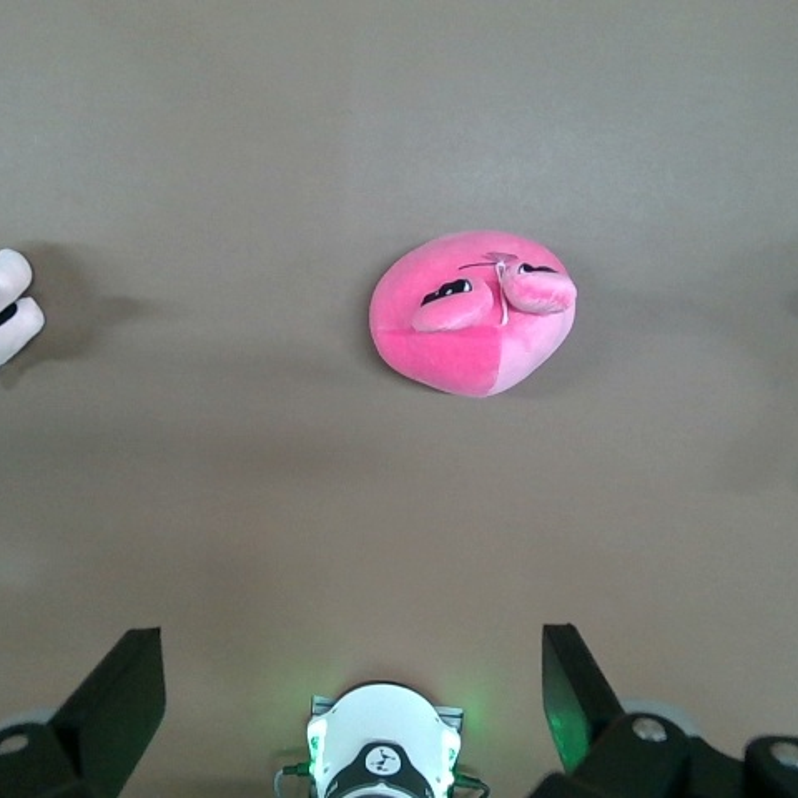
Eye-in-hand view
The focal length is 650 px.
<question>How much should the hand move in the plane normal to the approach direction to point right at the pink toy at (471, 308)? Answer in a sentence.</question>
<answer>You'd move 0.072 m right and 0.092 m up.</answer>
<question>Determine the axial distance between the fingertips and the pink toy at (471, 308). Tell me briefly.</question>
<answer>About 0.346 m, forward only.</answer>
